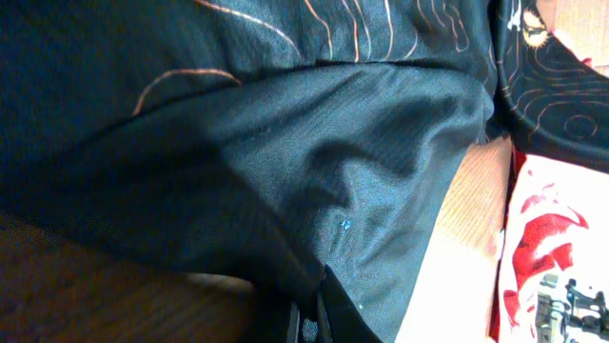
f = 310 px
The distance between the lens and the spot at (319, 206) is 111 millimeters.
The real-world distance between the spot at (319, 206) and the spot at (465, 286) is approximately 225 millimeters.
In the real scene, the spot at (340, 165) and the spot at (353, 75) are separated by 39 millimeters, point to point.
Measured in 3D, the distance from the spot at (334, 191) to the spot at (387, 288) is 71 millimeters.
